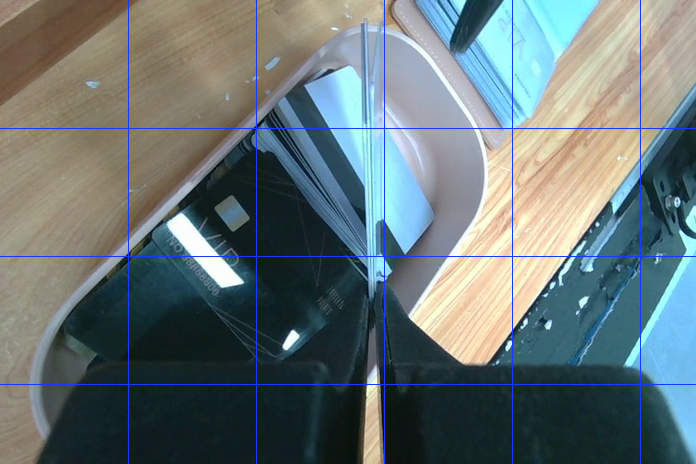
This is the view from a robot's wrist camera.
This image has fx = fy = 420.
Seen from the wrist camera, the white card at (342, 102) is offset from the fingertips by 16 millimetres left.
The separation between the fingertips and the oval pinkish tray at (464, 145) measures 92 millimetres.
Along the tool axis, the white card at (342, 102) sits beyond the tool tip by 82 millimetres.
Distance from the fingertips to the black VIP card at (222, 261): 55 millimetres.
